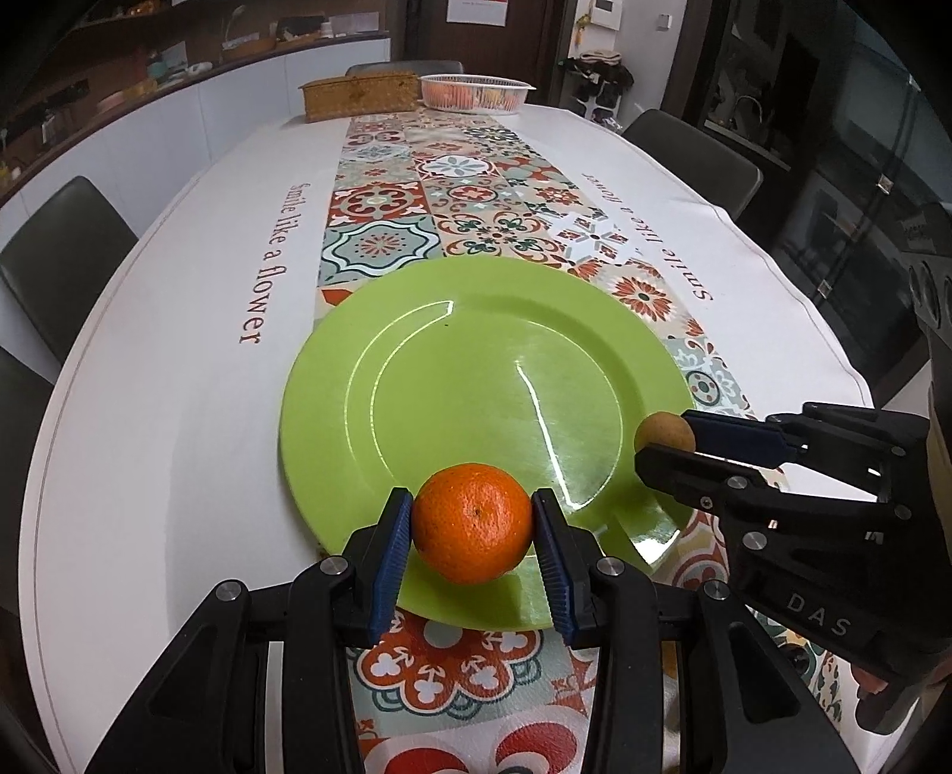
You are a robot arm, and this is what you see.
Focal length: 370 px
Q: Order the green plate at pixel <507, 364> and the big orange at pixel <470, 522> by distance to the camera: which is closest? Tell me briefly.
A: Should be the big orange.
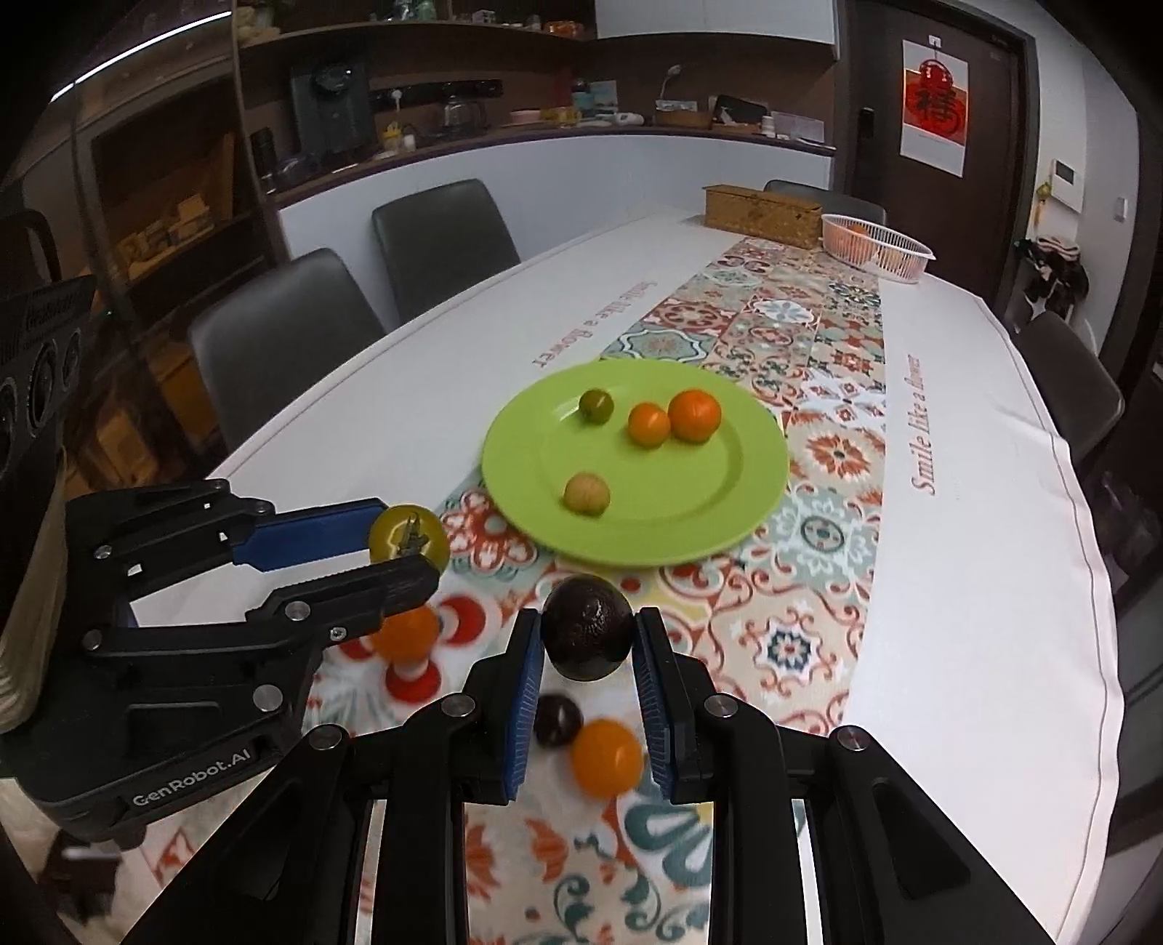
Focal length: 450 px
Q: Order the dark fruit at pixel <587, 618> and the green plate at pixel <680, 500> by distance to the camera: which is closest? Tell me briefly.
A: Should be the dark fruit.
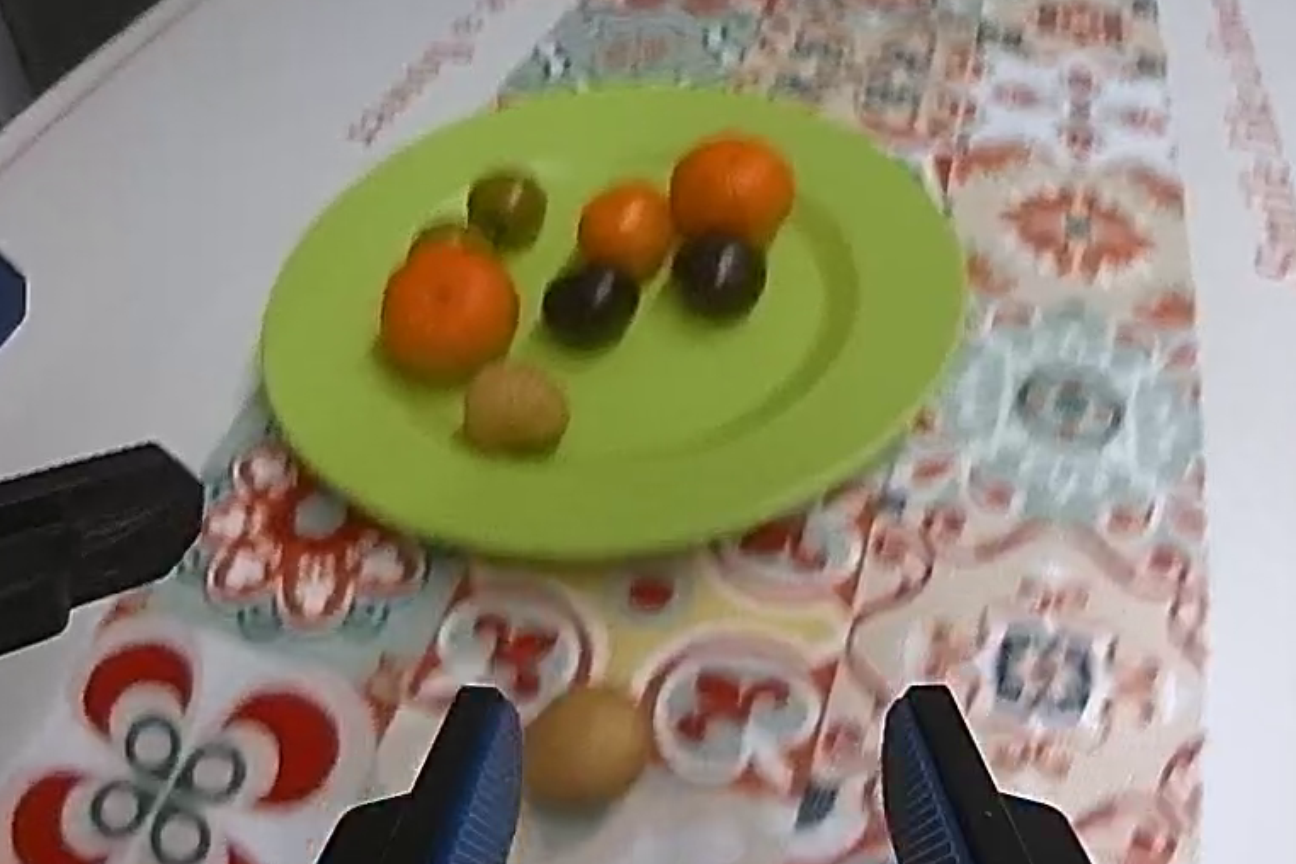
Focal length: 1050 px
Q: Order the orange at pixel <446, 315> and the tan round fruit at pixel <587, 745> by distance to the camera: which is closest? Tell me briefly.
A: Should be the tan round fruit.
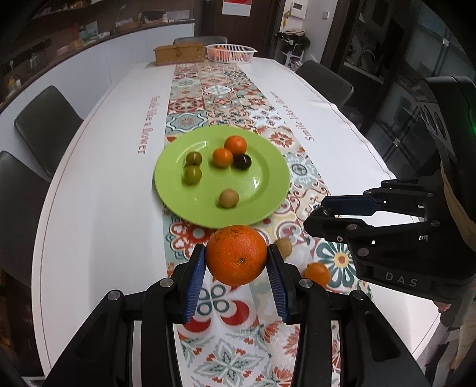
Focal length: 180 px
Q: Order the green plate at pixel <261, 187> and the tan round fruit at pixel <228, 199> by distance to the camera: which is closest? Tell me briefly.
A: Should be the tan round fruit.
